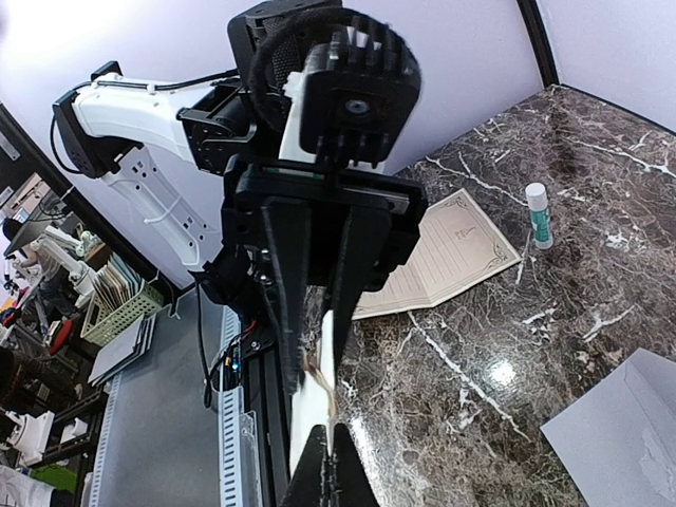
[INFO] point (443, 15) distance from lens: 56 cm.
[INFO] distance point (165, 338) to point (509, 407): 68 cm.
[INFO] line length point (471, 128) to point (443, 15): 24 cm.
[INFO] point (165, 338) z distance from camera: 72 cm.
[INFO] point (116, 485) depth estimate: 48 cm.
[INFO] range offset point (52, 219) behind point (509, 407): 49 cm.
[INFO] point (471, 128) distance from viewpoint: 69 cm.
[INFO] point (94, 19) depth: 45 cm.
